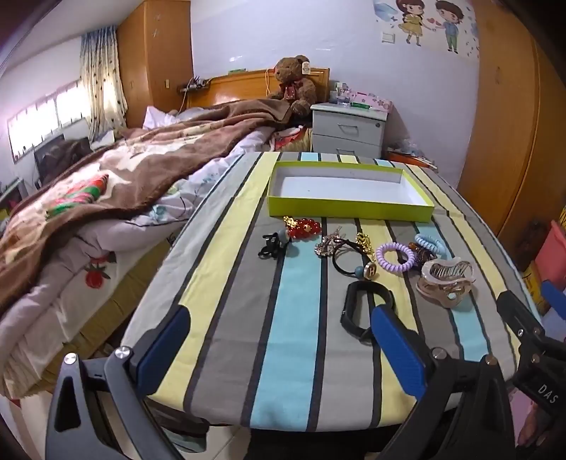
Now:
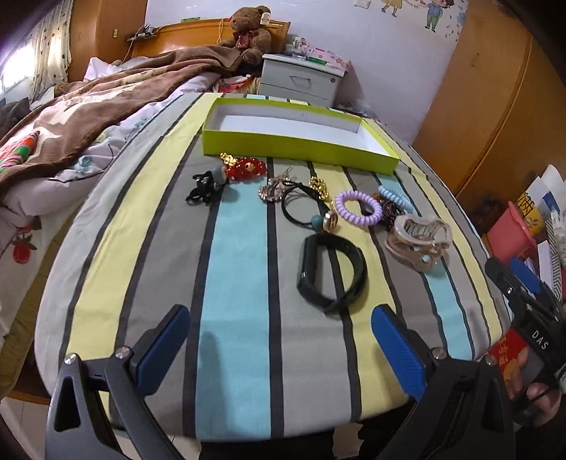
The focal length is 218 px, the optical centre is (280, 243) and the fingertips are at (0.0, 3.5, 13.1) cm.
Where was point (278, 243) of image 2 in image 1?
[328, 289]
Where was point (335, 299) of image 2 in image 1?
[366, 328]
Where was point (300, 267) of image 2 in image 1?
[343, 306]
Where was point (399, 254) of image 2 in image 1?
[427, 295]
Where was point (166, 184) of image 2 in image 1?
[241, 241]
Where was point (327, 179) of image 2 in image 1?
[371, 233]
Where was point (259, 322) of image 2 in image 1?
[309, 346]
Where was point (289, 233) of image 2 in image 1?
[337, 280]
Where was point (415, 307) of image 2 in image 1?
[439, 338]
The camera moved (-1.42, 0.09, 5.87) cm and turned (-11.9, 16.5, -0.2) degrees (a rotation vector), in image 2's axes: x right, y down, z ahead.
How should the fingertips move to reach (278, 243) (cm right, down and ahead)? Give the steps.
In image 1: (328, 289)
Lens distortion: too large to triangulate
Depth by eye ≈ 18.0 cm
Right of the camera = (x − centre x) × depth ÷ focal length = (278 − 280) × 18.0 ÷ 218 = -0.2 cm
Down from the camera = (y − centre y) × depth ÷ focal length = (243 − 243) × 18.0 ÷ 218 = 0.0 cm
From the fingertips = (right, down, depth) − fingertips = (-0.2, 0.0, 18.0) − (0.0, 3.5, 13.1) = (-0.2, -3.5, 4.9) cm
If I closed now, would that point be between the fingertips? no
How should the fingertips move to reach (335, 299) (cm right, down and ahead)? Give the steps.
In image 1: (366, 328)
Lens distortion: too large to triangulate
Depth by eye ≈ 14.2 cm
Right of the camera ≈ 3.8 cm
Down from the camera ≈ 3.8 cm
From the fingertips = (right, down, depth) − fingertips = (3.8, 3.8, 14.2) − (0.0, 3.5, 13.1) = (3.8, 0.3, 1.1) cm
If I closed now, would that point be between the fingertips? maybe
